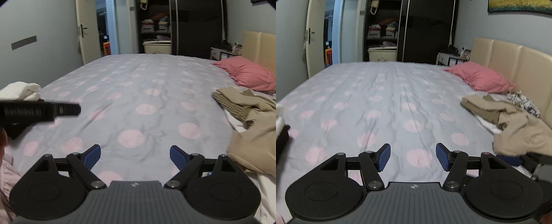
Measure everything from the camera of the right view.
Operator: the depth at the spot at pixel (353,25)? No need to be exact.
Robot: 2.7 m
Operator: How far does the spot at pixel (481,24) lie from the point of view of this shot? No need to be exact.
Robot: 1.5 m
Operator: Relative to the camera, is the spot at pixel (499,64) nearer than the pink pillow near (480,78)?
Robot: Nope
